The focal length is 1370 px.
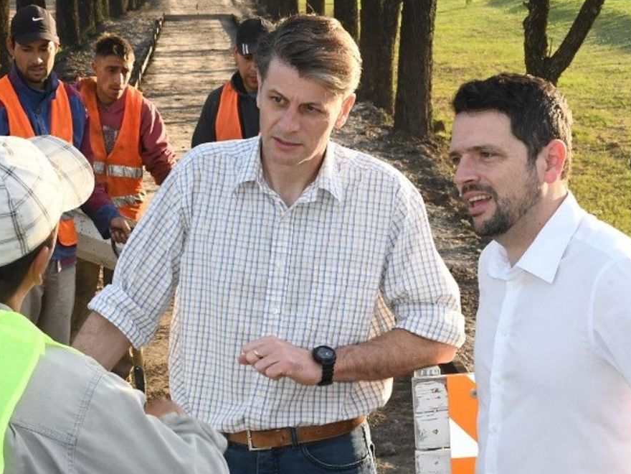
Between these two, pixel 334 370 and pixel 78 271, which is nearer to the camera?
pixel 334 370

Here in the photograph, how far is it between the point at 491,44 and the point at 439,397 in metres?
36.2

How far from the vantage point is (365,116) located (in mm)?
21672

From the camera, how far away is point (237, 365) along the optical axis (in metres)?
3.62

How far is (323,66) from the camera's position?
3.52m

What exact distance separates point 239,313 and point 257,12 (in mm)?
48546

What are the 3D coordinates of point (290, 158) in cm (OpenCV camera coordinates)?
(-7, -21, 360)

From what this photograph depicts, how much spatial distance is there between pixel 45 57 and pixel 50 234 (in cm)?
470

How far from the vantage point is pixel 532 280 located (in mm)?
3198

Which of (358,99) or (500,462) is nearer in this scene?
(500,462)

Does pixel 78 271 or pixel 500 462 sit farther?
pixel 78 271

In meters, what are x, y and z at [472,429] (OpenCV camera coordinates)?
(0.54, 0.66, 4.75)

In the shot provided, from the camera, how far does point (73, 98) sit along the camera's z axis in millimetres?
7372

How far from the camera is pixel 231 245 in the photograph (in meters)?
3.65

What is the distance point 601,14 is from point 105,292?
45758mm

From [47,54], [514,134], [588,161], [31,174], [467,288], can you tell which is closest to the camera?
[31,174]

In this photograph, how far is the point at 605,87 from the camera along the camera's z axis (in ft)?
94.3

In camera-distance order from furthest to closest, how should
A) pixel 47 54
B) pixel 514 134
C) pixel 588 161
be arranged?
pixel 588 161
pixel 47 54
pixel 514 134

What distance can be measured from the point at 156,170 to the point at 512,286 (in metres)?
5.12

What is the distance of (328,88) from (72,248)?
394 cm

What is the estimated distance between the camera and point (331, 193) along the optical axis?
3.63 meters

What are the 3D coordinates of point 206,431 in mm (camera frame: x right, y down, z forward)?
(-216, 385, 2721)

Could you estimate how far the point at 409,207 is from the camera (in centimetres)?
367
